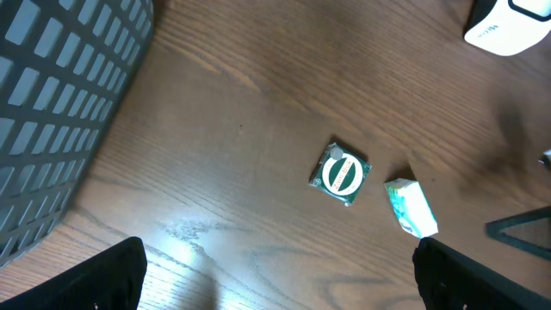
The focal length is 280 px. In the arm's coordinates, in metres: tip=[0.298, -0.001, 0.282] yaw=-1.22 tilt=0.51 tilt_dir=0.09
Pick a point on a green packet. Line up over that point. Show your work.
Green packet: pixel (341, 171)
Spot straight below the gripper: (246, 187)
Error right in the picture ≈ 0.125 m
Error up in the picture ≈ 0.024 m
Picture right, in the arm's axes = (cos(yaw), sin(yaw)) = (cos(-1.22), sin(-1.22)) = (0.344, -0.939)
Picture up, in the arm's axes = (-sin(yaw), cos(yaw)) = (0.939, 0.344)
Move = error right * picture right + error up * picture up = 0.125 * (0.344, -0.939) + 0.024 * (0.939, 0.344) = (0.066, -0.109) m
Goal = tip + move = (0.298, -0.001) + (0.066, -0.109) = (0.364, -0.110) m
Length of the move = sqrt(0.066^2 + (-0.109)^2) = 0.127 m
Already lined up (within 0.02 m)? 0.127 >= 0.02, so no
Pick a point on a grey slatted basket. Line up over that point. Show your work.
Grey slatted basket: pixel (75, 42)
Spot straight below the gripper: (246, 187)
Error right in the picture ≈ -0.138 m
Error up in the picture ≈ 0.122 m
Picture right, in the arm's axes = (cos(yaw), sin(yaw)) = (cos(-1.22), sin(-1.22)) = (0.344, -0.939)
Picture up, in the arm's axes = (-sin(yaw), cos(yaw)) = (0.939, 0.344)
Move = error right * picture right + error up * picture up = -0.138 * (0.344, -0.939) + 0.122 * (0.939, 0.344) = (0.067, 0.172) m
Goal = tip + move = (0.298, -0.001) + (0.067, 0.172) = (0.365, 0.171) m
Length of the move = sqrt(0.067^2 + 0.172^2) = 0.185 m
Already lined up (within 0.02 m)? 0.185 >= 0.02, so no
